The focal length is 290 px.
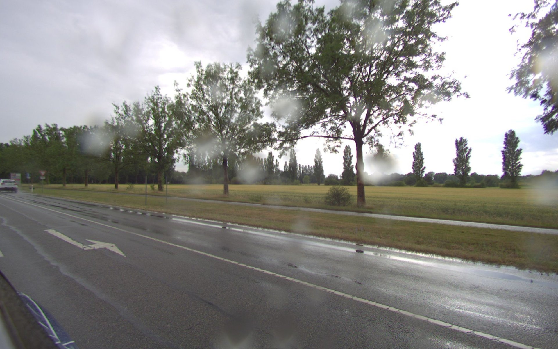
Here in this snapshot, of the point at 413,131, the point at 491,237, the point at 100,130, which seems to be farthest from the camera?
the point at 100,130

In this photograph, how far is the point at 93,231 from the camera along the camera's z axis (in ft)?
27.7

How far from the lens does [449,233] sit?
9.09 meters

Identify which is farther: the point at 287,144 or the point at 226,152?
the point at 226,152

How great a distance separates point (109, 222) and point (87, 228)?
181 cm

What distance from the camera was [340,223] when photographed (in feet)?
36.7

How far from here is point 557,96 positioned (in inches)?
401

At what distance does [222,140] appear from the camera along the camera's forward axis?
27.0 m

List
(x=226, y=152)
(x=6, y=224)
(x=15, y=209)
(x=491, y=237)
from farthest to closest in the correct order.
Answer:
(x=226, y=152), (x=15, y=209), (x=6, y=224), (x=491, y=237)

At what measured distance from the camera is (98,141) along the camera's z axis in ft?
138

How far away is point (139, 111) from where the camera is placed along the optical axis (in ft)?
119

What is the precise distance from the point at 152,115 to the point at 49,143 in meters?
38.1

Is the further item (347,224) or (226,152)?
(226,152)

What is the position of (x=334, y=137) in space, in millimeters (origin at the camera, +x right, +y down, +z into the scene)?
(3847, -2254, 18774)

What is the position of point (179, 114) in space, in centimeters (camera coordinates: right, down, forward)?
(-800, -482, 2436)

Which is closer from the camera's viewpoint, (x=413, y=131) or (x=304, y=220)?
(x=304, y=220)

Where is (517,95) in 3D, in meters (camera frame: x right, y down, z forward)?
(11.33, -3.52, 13.55)

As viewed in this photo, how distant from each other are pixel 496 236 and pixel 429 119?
43.4 feet

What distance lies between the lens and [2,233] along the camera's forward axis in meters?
8.11

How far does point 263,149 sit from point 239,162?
915 cm

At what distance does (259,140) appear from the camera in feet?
70.1

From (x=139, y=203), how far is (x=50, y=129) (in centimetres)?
5296

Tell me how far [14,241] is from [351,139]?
16212 millimetres
